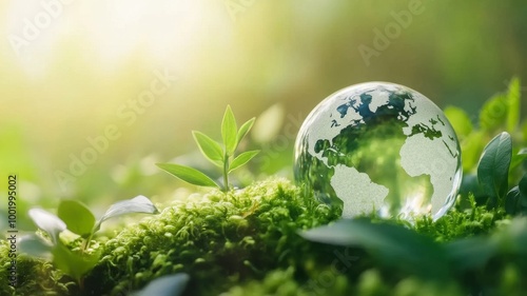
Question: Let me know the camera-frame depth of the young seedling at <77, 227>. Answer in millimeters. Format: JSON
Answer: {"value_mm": 438}

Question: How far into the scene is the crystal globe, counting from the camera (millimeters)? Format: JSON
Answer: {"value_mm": 461}

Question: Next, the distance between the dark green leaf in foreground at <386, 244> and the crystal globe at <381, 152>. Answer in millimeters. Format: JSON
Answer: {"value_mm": 121}

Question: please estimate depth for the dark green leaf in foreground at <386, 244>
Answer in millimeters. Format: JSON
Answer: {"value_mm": 345}

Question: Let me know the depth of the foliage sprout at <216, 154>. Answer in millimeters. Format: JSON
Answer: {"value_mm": 488}

